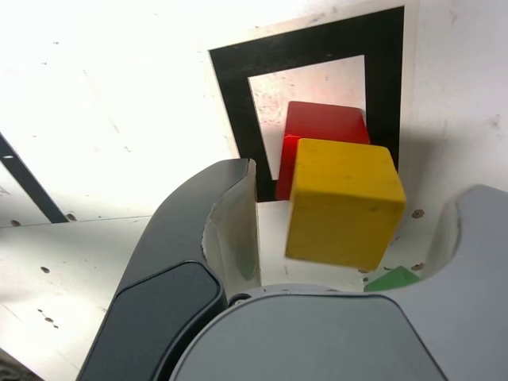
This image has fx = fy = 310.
The yellow cube seen at 348,198 is roughly 4.1cm across.
From the lens, the red cube seen at 313,121 is about 15.7cm away.
Of the yellow cube seen at 348,198 and the black strip seen at 17,164, the more distant from the viewpoint is the black strip.
